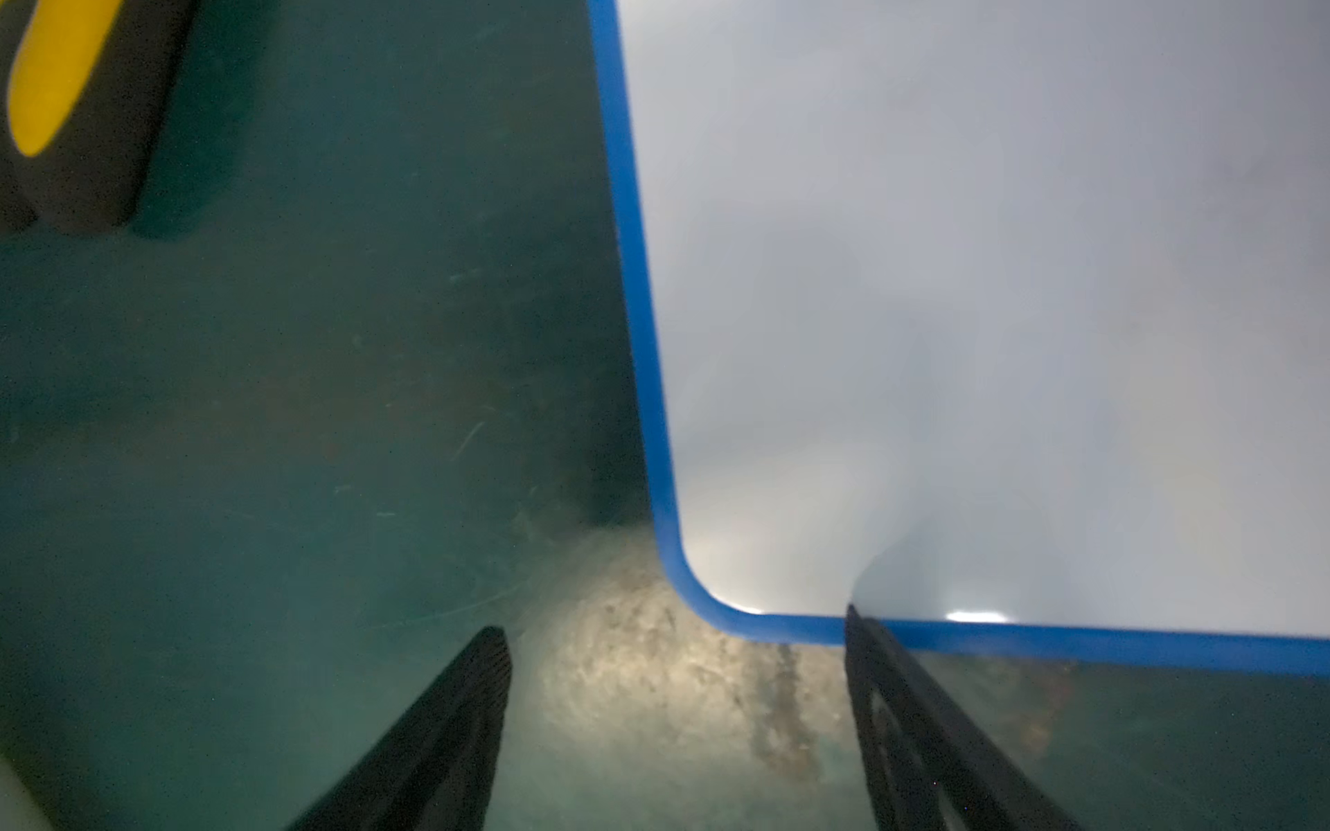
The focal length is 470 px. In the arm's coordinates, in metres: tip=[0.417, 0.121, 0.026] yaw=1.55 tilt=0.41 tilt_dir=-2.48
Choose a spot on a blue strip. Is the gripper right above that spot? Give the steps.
Blue strip: at (1022, 645)
Where the gripper would land: (686, 609)
Gap right in the picture ≈ 0.069 m
Gap up in the picture ≈ 0.003 m
Picture right, in the arm's axes = (cos(yaw), sin(yaw)) = (cos(1.55), sin(1.55)) = (0.021, 1.000)
Picture up, in the arm's axes = (-sin(yaw), cos(yaw)) = (-1.000, 0.021)
Move = gap right × picture right + gap up × picture up = 0.069 × (0.021, 1.000) + 0.003 × (-1.000, 0.021) = (-0.002, 0.069) m
New position = tip + move = (0.417, 0.121) + (-0.002, 0.069) = (0.415, 0.190) m
Distance to move = √((-0.002)² + 0.069²) = 0.069 m
Lined up (within 0.02 m)? 0.069 ≥ 0.02, so no
